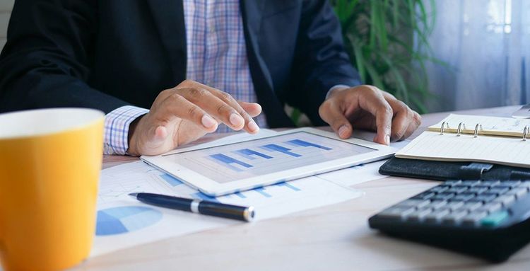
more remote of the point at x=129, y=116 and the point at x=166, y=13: point at x=166, y=13
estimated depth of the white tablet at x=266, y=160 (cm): 89.1
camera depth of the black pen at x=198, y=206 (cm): 73.4
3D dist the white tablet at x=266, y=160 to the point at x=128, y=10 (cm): 45.7
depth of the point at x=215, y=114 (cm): 90.6
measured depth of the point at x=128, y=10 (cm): 124.0
